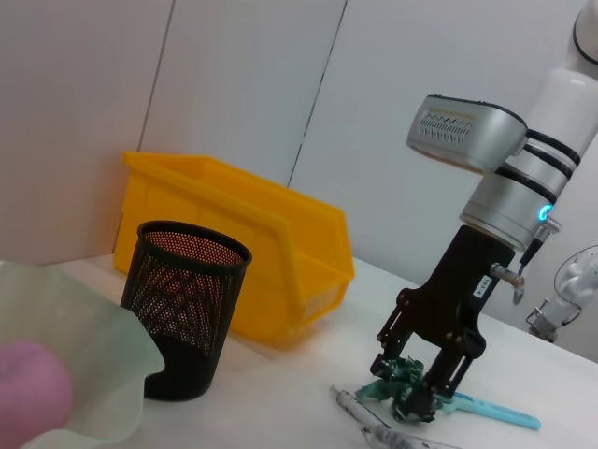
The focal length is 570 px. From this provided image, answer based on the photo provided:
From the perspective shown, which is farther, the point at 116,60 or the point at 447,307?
the point at 116,60

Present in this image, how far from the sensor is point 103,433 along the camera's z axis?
0.28 m

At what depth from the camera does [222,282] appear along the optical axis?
0.38 metres

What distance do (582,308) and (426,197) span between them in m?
1.25

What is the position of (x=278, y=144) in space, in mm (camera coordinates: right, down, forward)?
(-22, -127, 874)

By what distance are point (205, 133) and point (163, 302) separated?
345mm

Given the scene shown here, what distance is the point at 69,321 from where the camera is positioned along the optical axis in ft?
1.25

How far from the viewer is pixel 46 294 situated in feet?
1.27

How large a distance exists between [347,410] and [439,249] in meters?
0.48

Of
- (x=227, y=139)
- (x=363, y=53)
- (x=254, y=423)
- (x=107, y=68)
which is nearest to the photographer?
(x=254, y=423)

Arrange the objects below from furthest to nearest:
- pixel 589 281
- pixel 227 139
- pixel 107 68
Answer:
1. pixel 589 281
2. pixel 227 139
3. pixel 107 68

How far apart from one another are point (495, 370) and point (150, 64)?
48.5 cm

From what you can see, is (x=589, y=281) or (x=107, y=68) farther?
(x=589, y=281)

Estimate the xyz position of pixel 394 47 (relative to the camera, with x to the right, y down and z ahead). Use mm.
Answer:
(155, -274, 873)

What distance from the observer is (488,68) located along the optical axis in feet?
2.73

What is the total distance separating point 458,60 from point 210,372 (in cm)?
63.3

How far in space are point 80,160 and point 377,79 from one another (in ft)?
1.71

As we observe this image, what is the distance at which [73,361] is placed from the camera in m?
0.36

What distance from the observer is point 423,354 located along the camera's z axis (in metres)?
0.61

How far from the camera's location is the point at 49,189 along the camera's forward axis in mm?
495

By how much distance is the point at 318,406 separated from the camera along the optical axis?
0.44m

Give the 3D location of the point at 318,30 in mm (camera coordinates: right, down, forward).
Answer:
(37, -291, 846)

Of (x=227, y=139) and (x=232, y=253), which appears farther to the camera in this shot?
(x=227, y=139)
